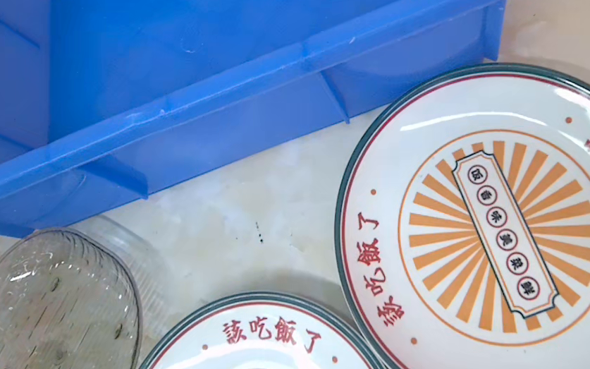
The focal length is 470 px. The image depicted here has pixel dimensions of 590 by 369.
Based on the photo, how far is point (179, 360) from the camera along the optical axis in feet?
1.02

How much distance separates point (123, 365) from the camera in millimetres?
325

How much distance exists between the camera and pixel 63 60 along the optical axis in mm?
418

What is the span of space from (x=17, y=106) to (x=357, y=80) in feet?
0.90

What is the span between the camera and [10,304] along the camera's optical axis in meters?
0.37

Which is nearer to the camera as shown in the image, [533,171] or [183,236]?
[533,171]

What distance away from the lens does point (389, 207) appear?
0.28m

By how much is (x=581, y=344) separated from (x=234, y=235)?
0.21 meters

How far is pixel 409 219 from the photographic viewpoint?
27.8 cm

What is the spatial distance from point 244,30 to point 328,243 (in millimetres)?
165

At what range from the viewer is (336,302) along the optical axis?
285 millimetres

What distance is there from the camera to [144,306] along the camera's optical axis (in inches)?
13.09

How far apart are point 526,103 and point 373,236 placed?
0.12 meters

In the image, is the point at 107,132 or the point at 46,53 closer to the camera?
the point at 107,132

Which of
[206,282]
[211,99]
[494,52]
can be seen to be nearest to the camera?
[211,99]

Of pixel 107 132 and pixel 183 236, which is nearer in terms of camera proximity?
pixel 107 132

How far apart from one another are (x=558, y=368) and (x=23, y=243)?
37.1 cm

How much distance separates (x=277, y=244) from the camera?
1.017ft

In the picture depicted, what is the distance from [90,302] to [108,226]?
0.164 ft

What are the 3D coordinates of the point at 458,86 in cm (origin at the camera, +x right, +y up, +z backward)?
(10.1, 5.7, -27.6)

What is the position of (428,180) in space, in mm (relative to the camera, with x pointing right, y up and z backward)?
(82, 3, -280)

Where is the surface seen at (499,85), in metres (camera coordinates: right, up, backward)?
(0.123, 0.056, -0.269)

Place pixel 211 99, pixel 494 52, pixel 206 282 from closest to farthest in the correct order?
pixel 211 99, pixel 494 52, pixel 206 282
